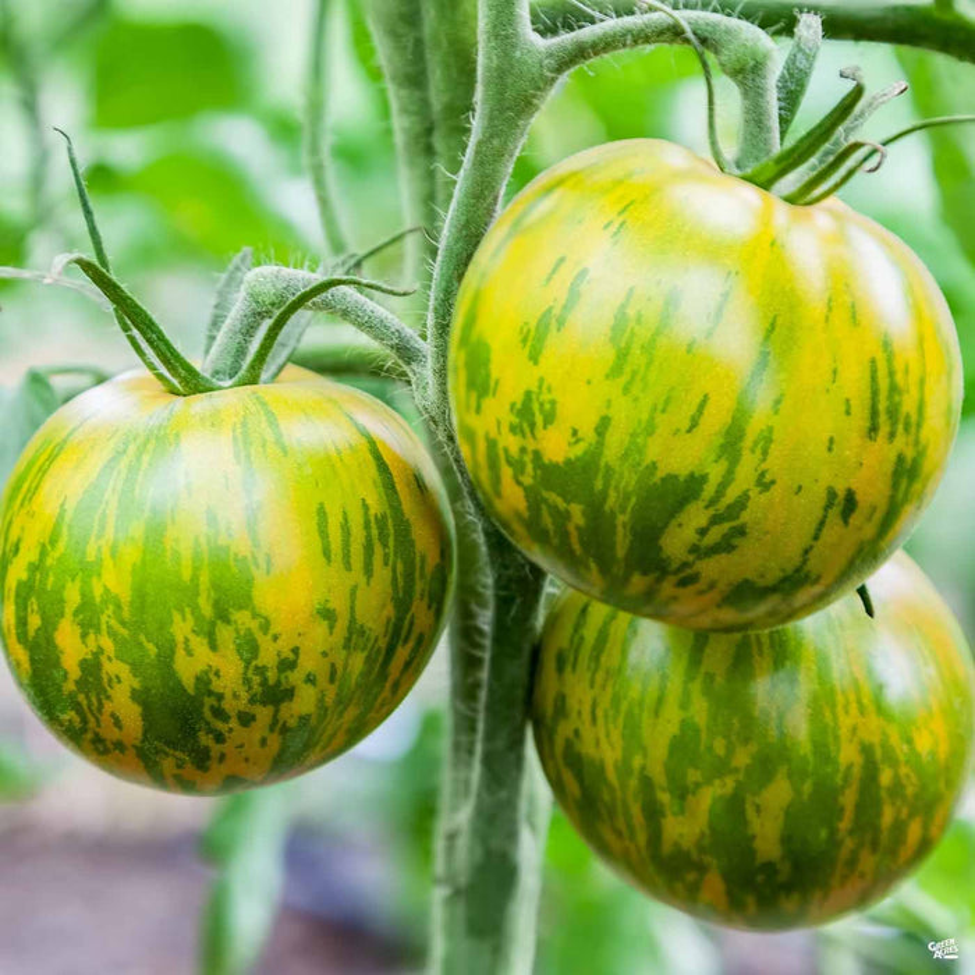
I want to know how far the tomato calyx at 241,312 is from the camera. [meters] 0.264 meters
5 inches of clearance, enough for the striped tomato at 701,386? yes
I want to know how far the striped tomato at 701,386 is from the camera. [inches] 8.9 inches
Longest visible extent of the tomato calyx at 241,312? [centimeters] 5.0 centimeters
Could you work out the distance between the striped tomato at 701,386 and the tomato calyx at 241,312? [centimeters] 6.9 centimeters
